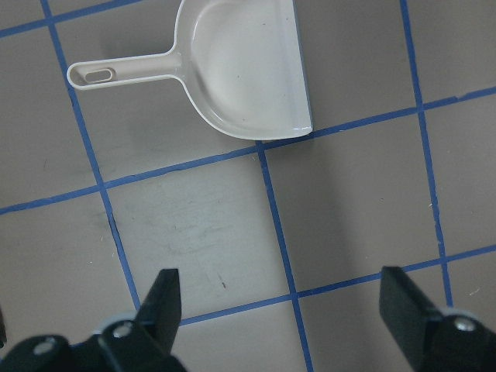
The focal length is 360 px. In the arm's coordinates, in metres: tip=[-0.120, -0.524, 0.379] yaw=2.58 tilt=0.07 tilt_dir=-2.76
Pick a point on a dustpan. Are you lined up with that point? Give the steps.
Dustpan: at (235, 54)
Spot straight below the gripper: (257, 174)
Gap right in the picture ≈ -0.028 m
Gap up in the picture ≈ 0.168 m
Picture right, in the arm's axes = (cos(yaw), sin(yaw)) = (cos(2.58), sin(2.58)) = (-0.846, 0.533)
Picture up, in the arm's axes = (-sin(yaw), cos(yaw)) = (-0.533, -0.846)
Move = gap right × picture right + gap up × picture up = -0.028 × (-0.846, 0.533) + 0.168 × (-0.533, -0.846) = (-0.066, -0.157) m
New position = tip + move = (-0.120, -0.524) + (-0.066, -0.157) = (-0.186, -0.681) m
Distance to move = √((-0.066)² + (-0.157)²) = 0.170 m
Lined up (within 0.02 m)? 0.170 ≥ 0.02, so no
